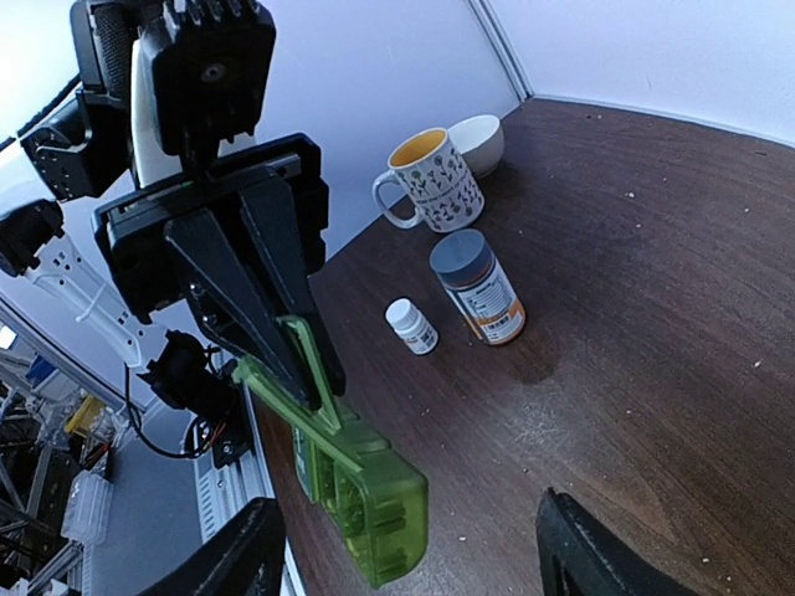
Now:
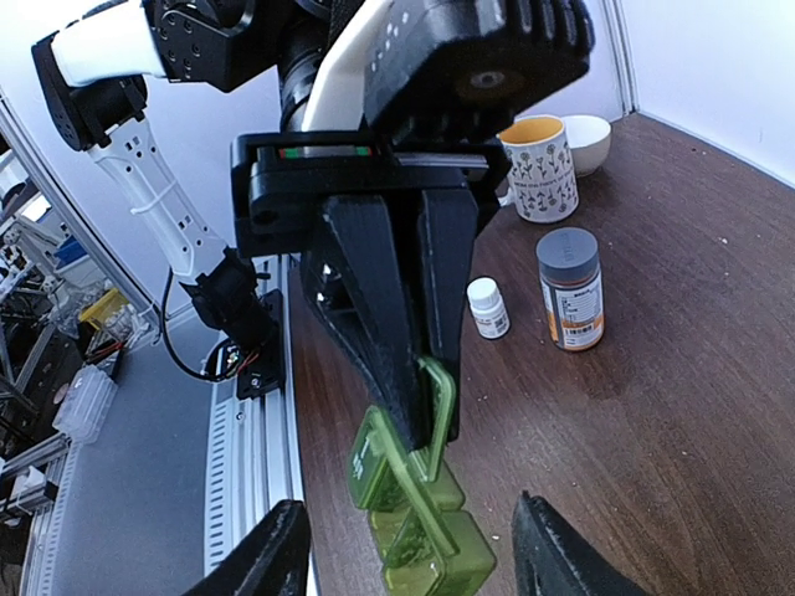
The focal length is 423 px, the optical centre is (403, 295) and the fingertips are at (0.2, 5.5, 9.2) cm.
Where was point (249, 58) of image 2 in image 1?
[106, 166]
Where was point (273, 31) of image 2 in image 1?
[118, 142]
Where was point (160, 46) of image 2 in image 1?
[44, 178]
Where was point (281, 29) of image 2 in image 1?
[120, 137]
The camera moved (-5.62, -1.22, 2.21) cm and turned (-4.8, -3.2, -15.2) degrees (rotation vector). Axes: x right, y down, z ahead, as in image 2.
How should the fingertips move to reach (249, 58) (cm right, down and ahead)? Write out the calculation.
Same point in image 1: (106, 166)
Lens distortion: too large to triangulate
Depth by eye ~ 17.5 cm
Right of the camera ~ -7.6 cm
Down from the camera ~ -11.6 cm
From the fingertips = (right, down, depth) - fingertips = (-7.6, -11.6, 17.5) - (0.2, 5.5, 9.2) = (-7.8, -17.1, 8.3) cm
Between the fingers? no
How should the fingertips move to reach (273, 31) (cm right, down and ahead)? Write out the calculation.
Same point in image 1: (118, 142)
Lens distortion: too large to triangulate
Depth by eye ~ 17.4 cm
Right of the camera ~ -6.4 cm
Down from the camera ~ -13.1 cm
From the fingertips = (right, down, depth) - fingertips = (-6.4, -13.1, 17.4) - (0.2, 5.5, 9.2) = (-6.6, -18.6, 8.2) cm
Between the fingers? no
